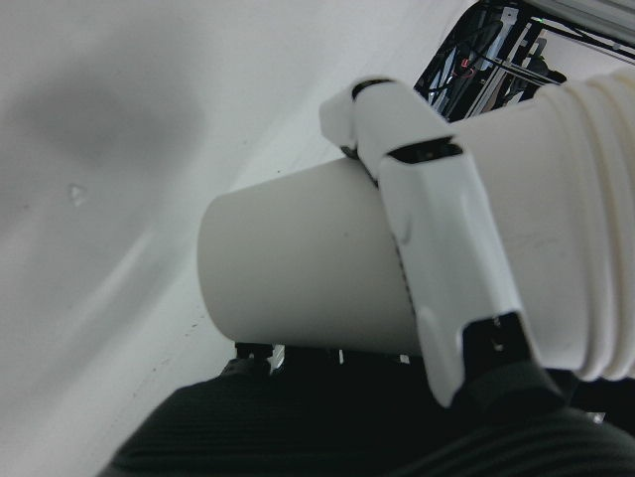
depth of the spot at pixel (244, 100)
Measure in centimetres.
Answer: Around 23.5 cm.
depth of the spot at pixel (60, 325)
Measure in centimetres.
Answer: Around 19.4 cm.
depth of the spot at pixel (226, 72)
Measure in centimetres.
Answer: Around 21.0 cm.
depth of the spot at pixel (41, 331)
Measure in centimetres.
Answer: Around 18.6 cm.
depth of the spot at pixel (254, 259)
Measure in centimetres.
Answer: Around 11.3 cm.
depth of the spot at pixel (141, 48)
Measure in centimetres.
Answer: Around 16.0 cm.
